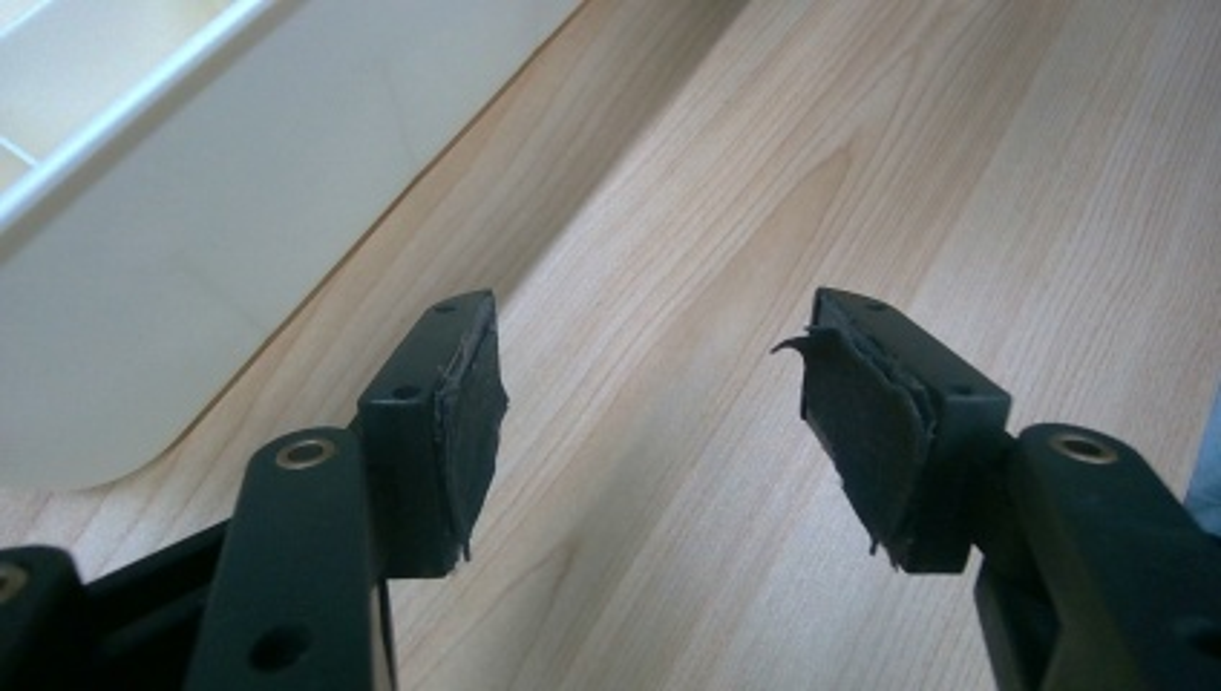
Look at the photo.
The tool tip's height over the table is 5.5cm.
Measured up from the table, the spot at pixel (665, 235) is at 0.0cm.
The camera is 15.4cm above the table.
